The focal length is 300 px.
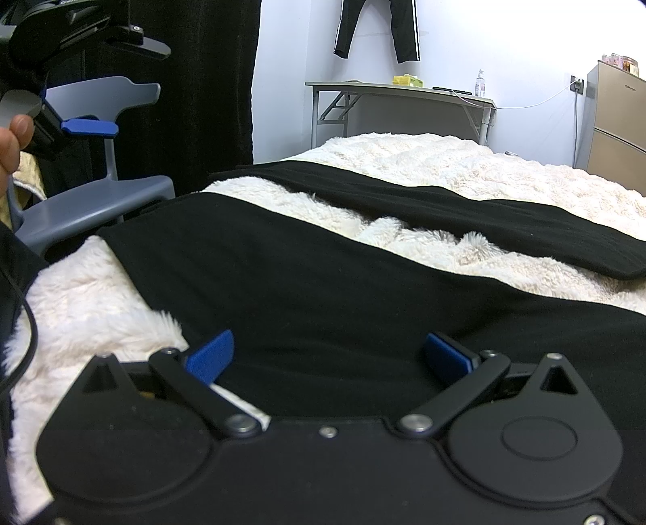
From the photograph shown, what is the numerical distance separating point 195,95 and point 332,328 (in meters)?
1.560

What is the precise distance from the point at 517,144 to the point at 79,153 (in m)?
1.989

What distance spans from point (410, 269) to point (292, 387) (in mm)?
104

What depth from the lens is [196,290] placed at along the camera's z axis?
6.38 inches

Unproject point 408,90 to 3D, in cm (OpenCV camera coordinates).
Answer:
(38.8, -83.5, 122.0)

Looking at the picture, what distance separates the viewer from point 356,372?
13.1cm

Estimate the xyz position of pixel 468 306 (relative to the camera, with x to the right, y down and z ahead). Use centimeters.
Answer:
(8.2, 2.3, 15.9)

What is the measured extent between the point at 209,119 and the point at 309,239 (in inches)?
61.09

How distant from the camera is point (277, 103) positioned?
1.895m

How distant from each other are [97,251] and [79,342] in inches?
3.50

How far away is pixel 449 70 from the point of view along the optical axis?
1.376 m

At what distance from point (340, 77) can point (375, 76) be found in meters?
0.270

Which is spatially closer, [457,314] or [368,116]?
[457,314]

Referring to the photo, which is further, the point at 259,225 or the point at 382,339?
the point at 259,225

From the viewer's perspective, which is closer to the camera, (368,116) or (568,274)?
(568,274)

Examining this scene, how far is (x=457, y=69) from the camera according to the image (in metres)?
1.348

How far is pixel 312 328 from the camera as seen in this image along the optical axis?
0.151m

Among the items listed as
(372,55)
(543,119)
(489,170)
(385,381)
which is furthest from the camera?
(372,55)

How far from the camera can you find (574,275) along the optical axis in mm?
166

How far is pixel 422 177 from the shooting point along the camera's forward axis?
389 millimetres

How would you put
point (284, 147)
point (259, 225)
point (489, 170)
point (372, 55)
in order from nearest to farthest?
point (259, 225) < point (489, 170) < point (372, 55) < point (284, 147)

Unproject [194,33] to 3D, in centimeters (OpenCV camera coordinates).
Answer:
(-65.7, -115.4, 105.2)

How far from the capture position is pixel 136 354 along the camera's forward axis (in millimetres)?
119
